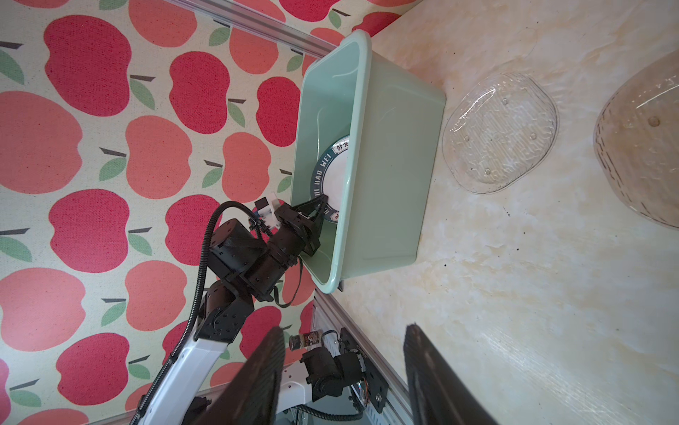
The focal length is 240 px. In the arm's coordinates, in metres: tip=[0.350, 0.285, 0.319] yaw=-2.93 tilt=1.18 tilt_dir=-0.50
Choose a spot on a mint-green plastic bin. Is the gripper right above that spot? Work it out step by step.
Mint-green plastic bin: pixel (364, 99)
Going straight down, the gripper lands at: (601, 282)
Error right in the picture ~ -0.140 m
Error up in the picture ~ 0.211 m
Picture right, in the arm's axes = (cos(yaw), sin(yaw)) = (cos(-2.93), sin(-2.93)) = (-0.978, -0.210)
Picture up, in the arm's axes = (-sin(yaw), cos(yaw)) = (0.210, -0.978)
Move = error right * picture right + error up * picture up = -0.140 * (-0.978, -0.210) + 0.211 * (0.210, -0.978) = (0.181, -0.177) m
Goal = tip + move = (0.350, 0.285) + (0.181, -0.177) = (0.531, 0.108) m
Length of the move = sqrt(0.181**2 + (-0.177)**2) = 0.253 m
Lined up (within 0.02 m)? 0.253 >= 0.02, so no
